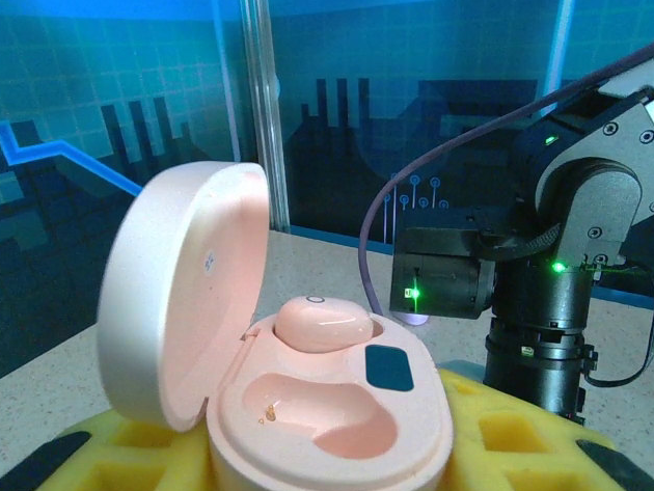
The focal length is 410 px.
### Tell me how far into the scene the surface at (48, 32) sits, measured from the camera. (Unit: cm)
About 48.3 centimetres from the camera.

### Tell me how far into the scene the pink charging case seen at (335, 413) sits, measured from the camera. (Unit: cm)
About 6.6 centimetres from the camera.

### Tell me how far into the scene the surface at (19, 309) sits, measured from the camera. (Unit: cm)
About 50.6 centimetres from the camera.

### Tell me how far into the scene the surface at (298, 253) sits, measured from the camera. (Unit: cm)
About 76.4 centimetres from the camera.

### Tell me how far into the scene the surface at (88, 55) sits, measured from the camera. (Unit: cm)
About 52.6 centimetres from the camera.

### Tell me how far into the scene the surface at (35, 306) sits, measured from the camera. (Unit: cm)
About 52.3 centimetres from the camera.

